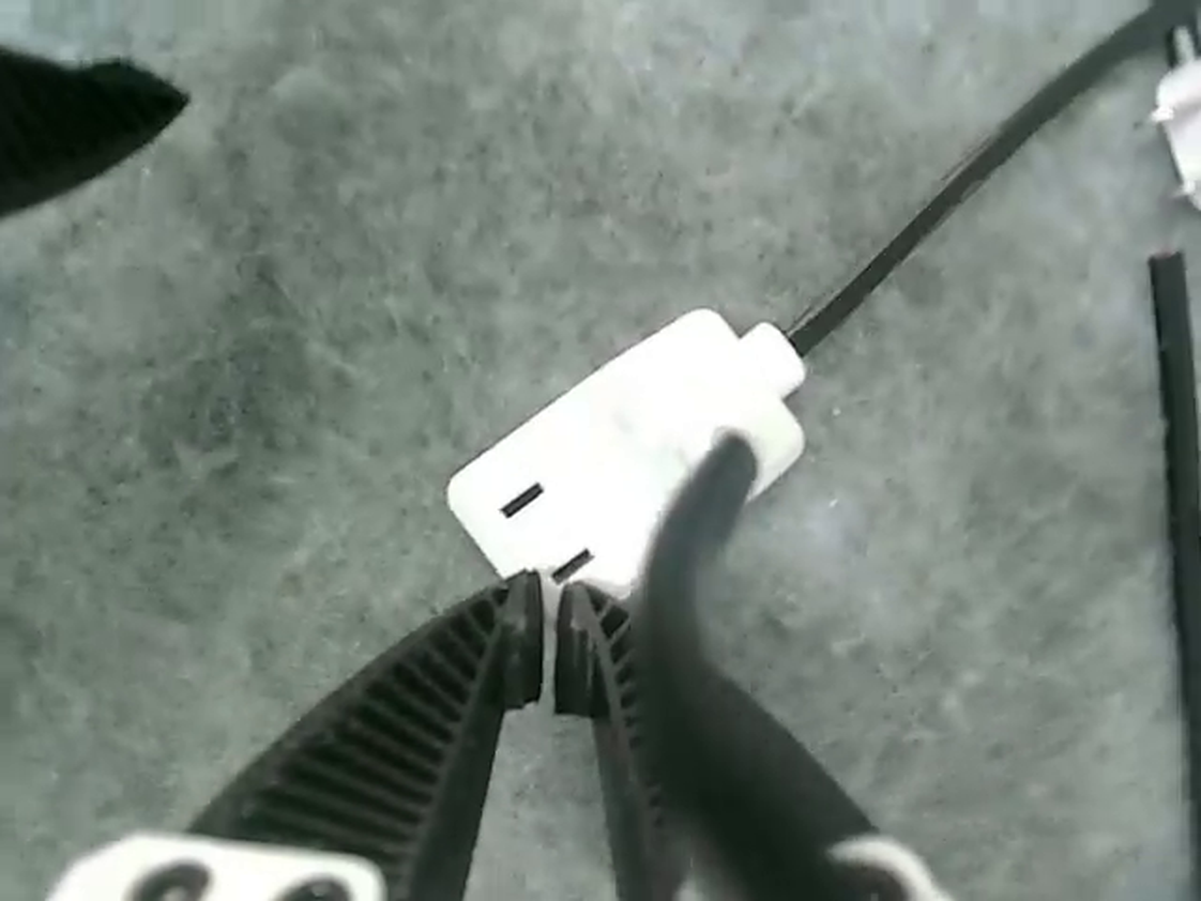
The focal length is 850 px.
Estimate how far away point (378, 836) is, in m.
0.080
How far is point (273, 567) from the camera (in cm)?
14.2
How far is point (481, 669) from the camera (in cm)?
10.5
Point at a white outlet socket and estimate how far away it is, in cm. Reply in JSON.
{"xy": [629, 442], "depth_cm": 14.5}
